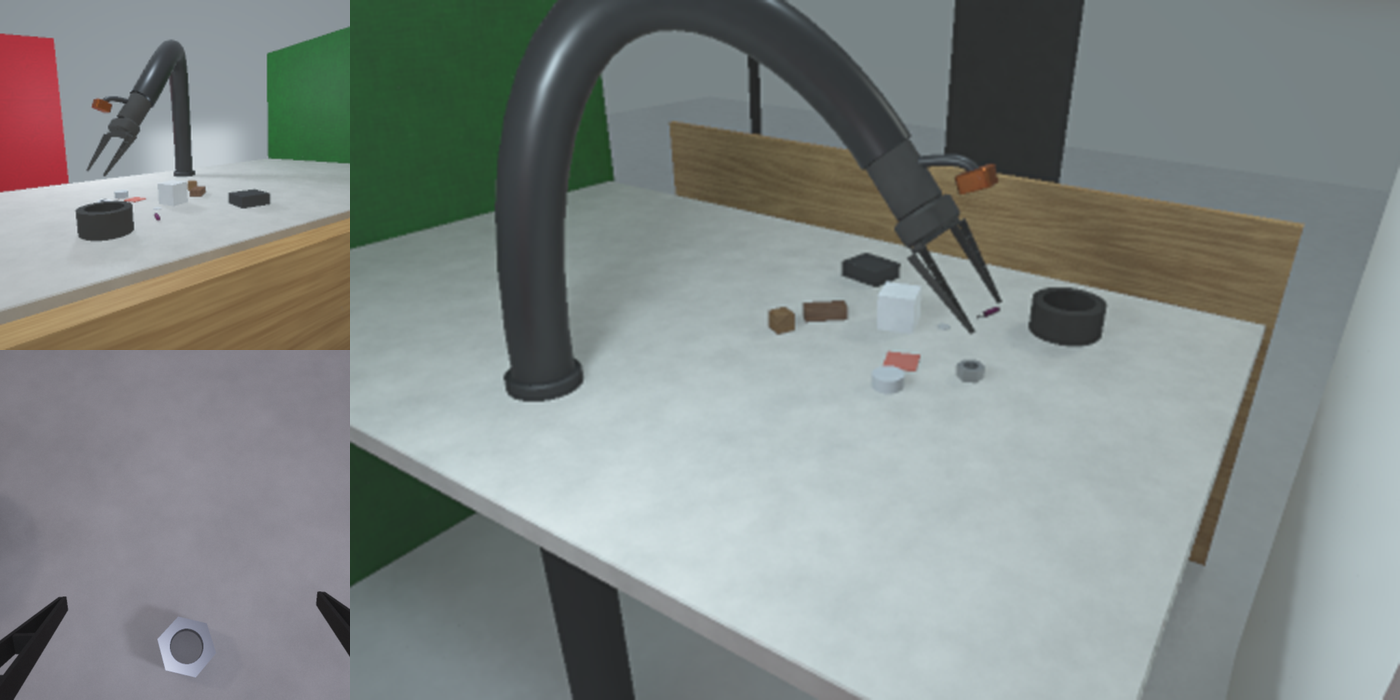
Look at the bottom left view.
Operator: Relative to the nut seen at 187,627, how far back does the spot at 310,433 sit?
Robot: 0.074 meters
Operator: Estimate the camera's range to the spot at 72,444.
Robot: 0.290 meters
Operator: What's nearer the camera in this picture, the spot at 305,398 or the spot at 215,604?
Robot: The spot at 215,604
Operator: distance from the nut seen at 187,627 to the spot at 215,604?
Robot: 0.031 meters
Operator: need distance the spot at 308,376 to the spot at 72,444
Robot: 0.220 meters
